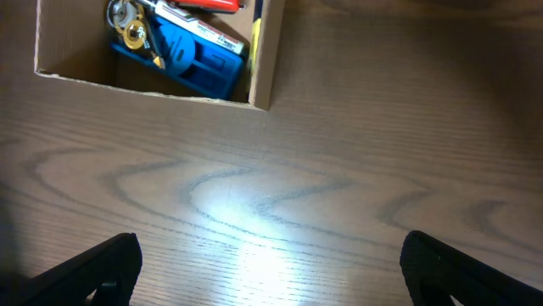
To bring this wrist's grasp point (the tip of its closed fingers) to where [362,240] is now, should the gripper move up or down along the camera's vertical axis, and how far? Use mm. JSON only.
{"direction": "down", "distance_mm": 67}

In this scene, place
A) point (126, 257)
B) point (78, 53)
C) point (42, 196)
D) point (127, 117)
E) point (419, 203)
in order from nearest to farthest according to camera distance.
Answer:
point (126, 257) < point (78, 53) < point (419, 203) < point (127, 117) < point (42, 196)

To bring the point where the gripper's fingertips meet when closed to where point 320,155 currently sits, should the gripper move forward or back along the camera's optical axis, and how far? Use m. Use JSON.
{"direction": "forward", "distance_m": 0.215}

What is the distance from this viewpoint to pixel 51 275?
0.07m

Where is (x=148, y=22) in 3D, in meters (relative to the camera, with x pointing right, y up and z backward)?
(-0.124, 0.132, -0.280)

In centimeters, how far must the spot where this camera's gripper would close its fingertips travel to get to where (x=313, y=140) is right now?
22.5

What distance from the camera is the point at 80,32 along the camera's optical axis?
0.26 metres

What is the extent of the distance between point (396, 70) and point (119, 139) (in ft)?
1.08

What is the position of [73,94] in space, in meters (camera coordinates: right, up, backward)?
(-0.240, 0.070, -0.334)

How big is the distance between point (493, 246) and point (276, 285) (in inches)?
9.73

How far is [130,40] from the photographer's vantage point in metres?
0.28

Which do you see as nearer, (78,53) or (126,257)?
(126,257)

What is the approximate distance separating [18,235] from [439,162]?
532 millimetres

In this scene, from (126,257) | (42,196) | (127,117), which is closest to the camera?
(126,257)

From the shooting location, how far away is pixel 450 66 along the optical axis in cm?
28.7

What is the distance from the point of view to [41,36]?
22.6 centimetres

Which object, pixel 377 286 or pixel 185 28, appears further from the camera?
pixel 377 286

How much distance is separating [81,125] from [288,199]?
270 mm

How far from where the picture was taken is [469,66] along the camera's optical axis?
0.28 metres

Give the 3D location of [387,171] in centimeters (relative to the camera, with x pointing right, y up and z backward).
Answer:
(13.1, -2.1, -30.4)

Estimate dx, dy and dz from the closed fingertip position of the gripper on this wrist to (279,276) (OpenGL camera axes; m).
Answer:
(0.013, -0.115, -0.235)

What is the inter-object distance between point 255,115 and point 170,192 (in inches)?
5.53

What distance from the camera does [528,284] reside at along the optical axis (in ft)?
0.98

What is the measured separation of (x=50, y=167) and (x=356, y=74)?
391 millimetres

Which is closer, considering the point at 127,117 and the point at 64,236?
the point at 127,117

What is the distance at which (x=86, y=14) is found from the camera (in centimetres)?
26.6

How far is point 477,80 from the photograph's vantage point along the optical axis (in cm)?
28.6
